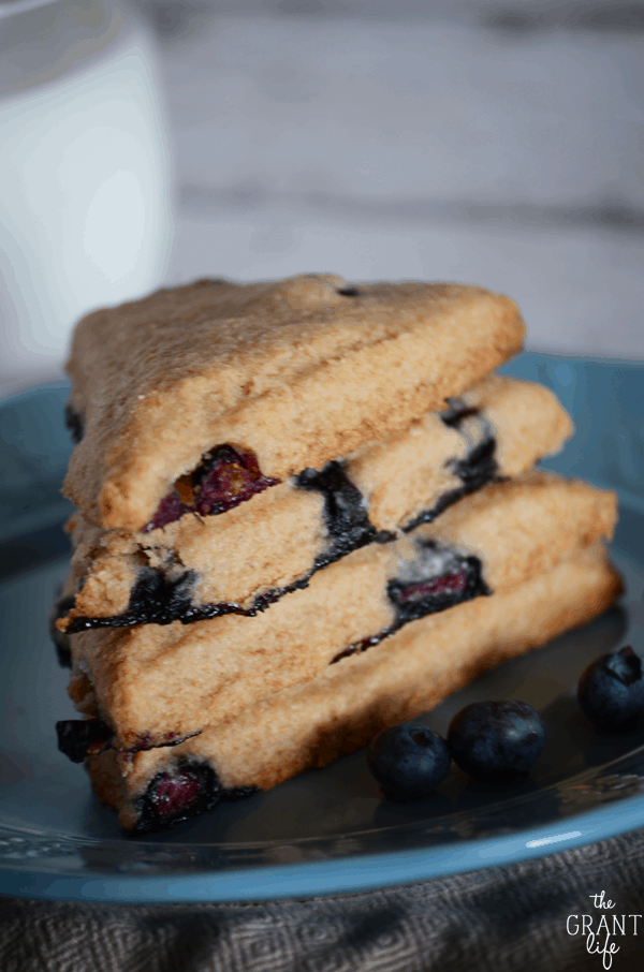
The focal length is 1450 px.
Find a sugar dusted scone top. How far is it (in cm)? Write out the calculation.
Position in the image: (265, 379)
Edge pixels: (85, 421), (520, 318)
Span in the image = √((520 − 85)² + (421 − 318)²) = 447 px
Real span ≈ 6.6 cm
Depth = focal length × real span ÷ span in the image = 1450 × 6.6 ÷ 447 = 21.4 cm
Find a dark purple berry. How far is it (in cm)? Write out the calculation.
Position in the image: (213, 487)
Edge pixels: (143, 528), (258, 464)
Span in the image = √((258 − 143)² + (528 − 464)²) = 132 px
Real span ≈ 1.8 cm
Depth = focal length × real span ÷ span in the image = 1450 × 1.8 ÷ 132 = 19.8 cm
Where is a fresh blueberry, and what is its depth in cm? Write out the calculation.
Position in the image: (496, 738)
Edge pixels: (448, 745), (544, 733)
Span in the image = √((544 − 448)² + (745 − 733)²) = 97 px
Real span ≈ 1.4 cm
Depth = focal length × real span ÷ span in the image = 1450 × 1.4 ÷ 97 = 20.9 cm
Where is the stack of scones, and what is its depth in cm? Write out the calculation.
Position in the image: (303, 529)
Edge pixels: (58, 726), (522, 340)
Span in the image = √((522 − 58)² + (726 − 340)²) = 604 px
Real span ≈ 9.0 cm
Depth = focal length × real span ÷ span in the image = 1450 × 9.0 ÷ 604 = 21.6 cm
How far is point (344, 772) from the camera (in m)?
0.218
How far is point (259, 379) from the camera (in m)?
0.208
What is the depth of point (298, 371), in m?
0.211
